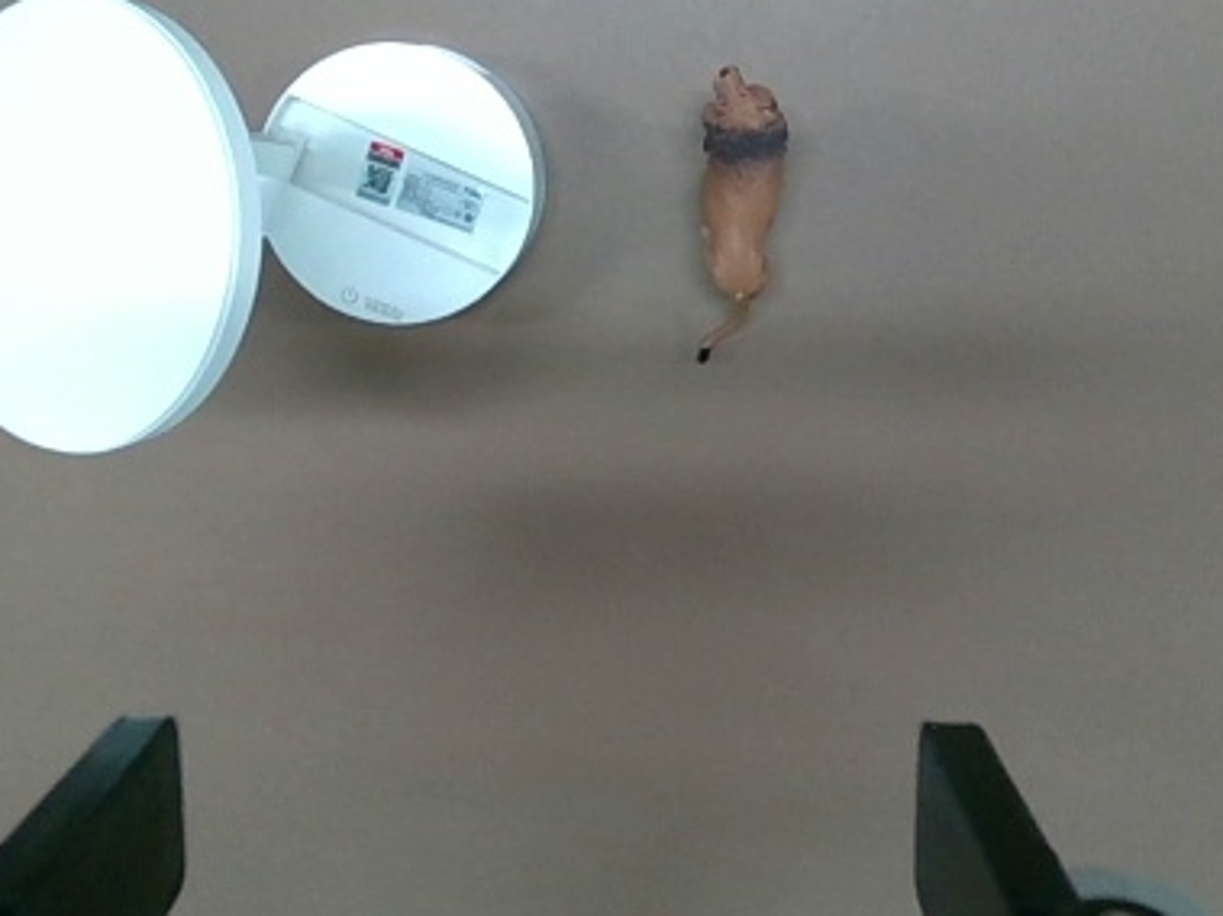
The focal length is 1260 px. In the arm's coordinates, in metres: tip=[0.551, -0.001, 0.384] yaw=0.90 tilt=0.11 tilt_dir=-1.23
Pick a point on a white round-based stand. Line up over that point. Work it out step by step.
White round-based stand: pixel (95, 185)
Going straight down, the gripper lands at: (663, 256)
Offset right in the image ≈ -0.133 m
Offset up in the image ≈ 0.059 m
Image right, in the arm's axes = (cos(yaw), sin(yaw)) = (cos(0.90), sin(0.90)) = (0.622, 0.783)
Image up, in the arm's axes = (-sin(yaw), cos(yaw)) = (-0.783, 0.622)
Move = offset right × image right + offset up × image up = -0.133 × (0.622, 0.783) + 0.059 × (-0.783, 0.622) = (-0.129, -0.067) m
Target = tip + move = (0.551, -0.001) + (-0.129, -0.067) = (0.422, -0.068) m
Distance to move = √((-0.129)² + (-0.067)²) = 0.145 m
Lined up to begin with (within 0.02 m)? 0.145 ≥ 0.02, so no
